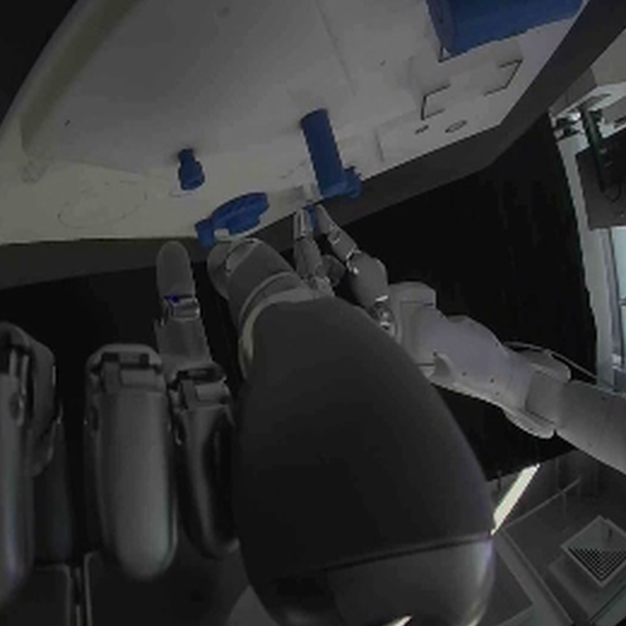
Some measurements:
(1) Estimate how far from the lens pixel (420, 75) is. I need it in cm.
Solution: 17.0
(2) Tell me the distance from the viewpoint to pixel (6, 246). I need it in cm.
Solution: 15.8
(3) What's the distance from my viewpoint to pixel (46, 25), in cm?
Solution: 6.5
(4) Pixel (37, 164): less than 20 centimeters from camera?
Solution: Yes.
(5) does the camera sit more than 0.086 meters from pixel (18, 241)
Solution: Yes.
